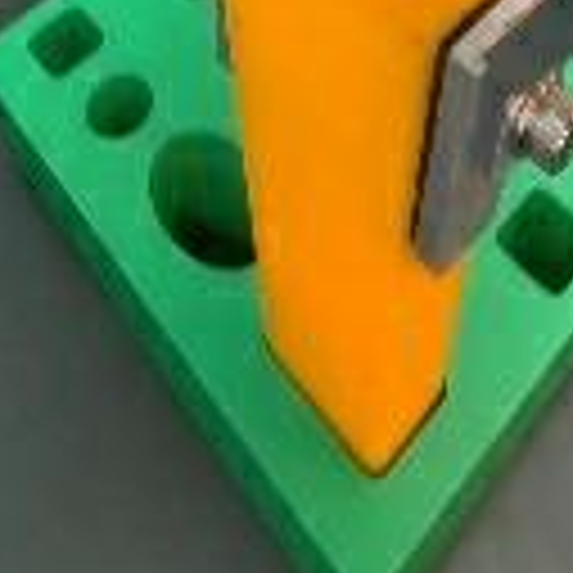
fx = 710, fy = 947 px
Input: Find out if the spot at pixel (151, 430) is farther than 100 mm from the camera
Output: yes
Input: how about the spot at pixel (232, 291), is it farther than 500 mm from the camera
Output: no
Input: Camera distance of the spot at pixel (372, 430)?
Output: about 184 mm
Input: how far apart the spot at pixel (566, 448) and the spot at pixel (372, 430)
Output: about 101 mm
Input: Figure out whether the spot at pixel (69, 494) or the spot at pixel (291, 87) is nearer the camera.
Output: the spot at pixel (291, 87)
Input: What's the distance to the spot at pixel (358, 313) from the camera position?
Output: about 158 mm
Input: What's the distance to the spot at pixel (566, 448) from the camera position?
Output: about 247 mm
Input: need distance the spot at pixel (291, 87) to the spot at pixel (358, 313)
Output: about 43 mm
